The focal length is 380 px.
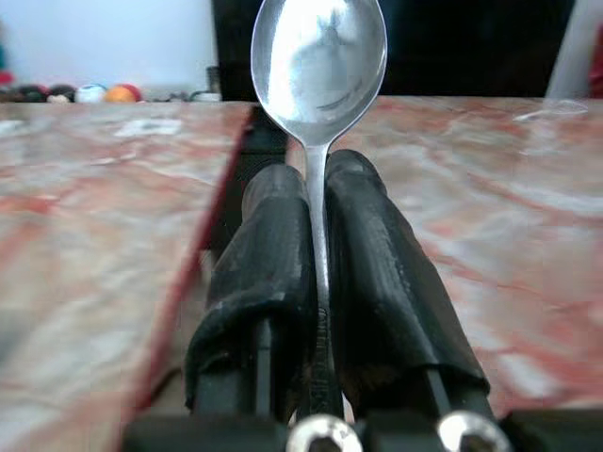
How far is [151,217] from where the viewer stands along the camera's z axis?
376 mm

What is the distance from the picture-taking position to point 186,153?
535 millimetres

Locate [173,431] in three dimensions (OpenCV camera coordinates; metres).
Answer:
(-0.017, 0.028, 0.051)

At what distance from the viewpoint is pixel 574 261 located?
29.2 cm

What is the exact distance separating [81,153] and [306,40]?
0.527 metres

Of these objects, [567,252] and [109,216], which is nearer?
[567,252]

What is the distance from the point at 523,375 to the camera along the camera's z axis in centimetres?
20.4

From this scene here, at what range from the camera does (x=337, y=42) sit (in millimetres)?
109

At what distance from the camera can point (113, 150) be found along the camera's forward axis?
54.2cm

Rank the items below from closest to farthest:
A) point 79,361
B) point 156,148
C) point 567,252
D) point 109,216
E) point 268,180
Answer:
1. point 268,180
2. point 79,361
3. point 567,252
4. point 109,216
5. point 156,148

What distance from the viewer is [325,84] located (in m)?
0.110

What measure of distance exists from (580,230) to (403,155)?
216mm

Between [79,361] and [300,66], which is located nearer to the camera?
[300,66]

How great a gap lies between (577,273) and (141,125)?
0.642 m

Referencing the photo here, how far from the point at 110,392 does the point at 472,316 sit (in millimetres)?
220

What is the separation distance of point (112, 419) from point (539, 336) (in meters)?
0.246

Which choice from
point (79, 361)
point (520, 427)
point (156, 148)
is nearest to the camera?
point (520, 427)

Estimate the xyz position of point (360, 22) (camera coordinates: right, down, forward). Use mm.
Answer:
(18, -59, 110)

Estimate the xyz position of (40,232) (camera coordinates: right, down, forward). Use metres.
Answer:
(-0.241, 0.009, 0.351)

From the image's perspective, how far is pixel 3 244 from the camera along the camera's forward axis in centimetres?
33.2

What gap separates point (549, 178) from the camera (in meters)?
0.427

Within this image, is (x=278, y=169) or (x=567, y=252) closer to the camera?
(x=278, y=169)

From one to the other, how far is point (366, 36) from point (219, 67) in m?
1.138
